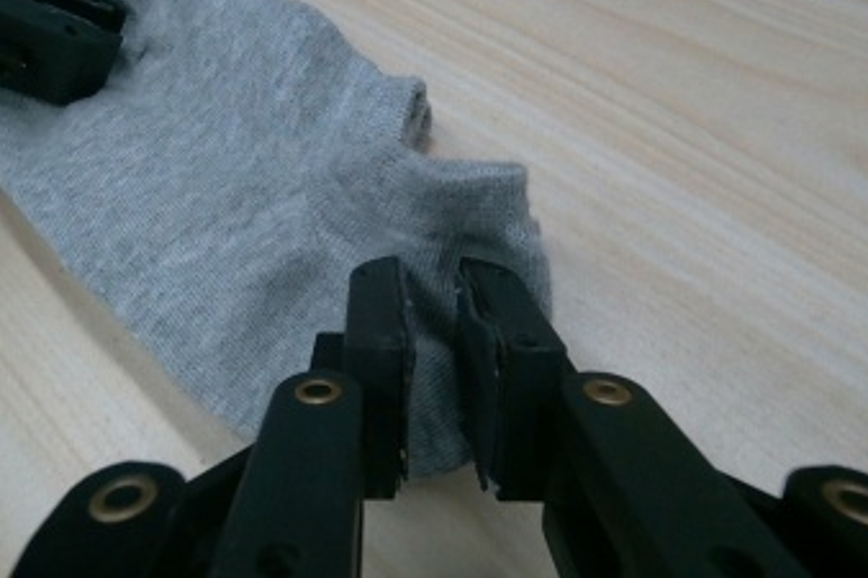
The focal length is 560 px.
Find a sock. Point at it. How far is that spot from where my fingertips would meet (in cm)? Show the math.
Where the fingertips would meet: pixel (423, 301), depth ~ 11.2 cm
Sock: pixel (222, 181), depth ~ 12.4 cm
Ahead = object depth - fingertip depth = 12.4 - 11.2 = 1.2 cm
Right of the fingertips ~ -4.4 cm
Down from the fingertips ~ -2.6 cm
Total distance = sqrt(ahead**2 + right**2 + down**2) = sqrt(1.2**2 + (-4.4)**2 + (-2.6)**2) = 5.2 cm
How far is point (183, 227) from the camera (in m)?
0.12
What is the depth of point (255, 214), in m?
0.12
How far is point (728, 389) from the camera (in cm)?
10.9
